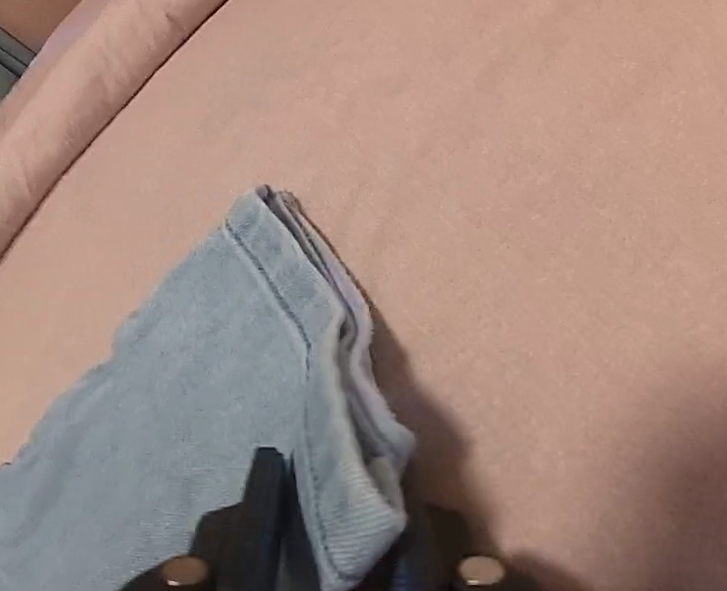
Next, the distance between the rolled pink duvet seen at (116, 33) and pixel (164, 535).
Answer: 51.5 cm
what is distance of the pants seen at (170, 405) to the camera
Answer: 18.2 cm
Work out how far pixel (164, 535) is from the camera's viewpoint.
Answer: 15.3 cm
whether the bed seen at (651, 97) is farther from the viewer than the rolled pink duvet seen at (116, 33)
Answer yes or no.
Answer: no
Tell which is farther away: pixel (184, 307) or pixel (660, 306).
Answer: pixel (184, 307)
Depth-wise, how much farther is pixel (643, 63) than pixel (663, 514)?
Answer: 6.1 cm
Quick one: depth of pixel (694, 92)?
Answer: 14.0 cm
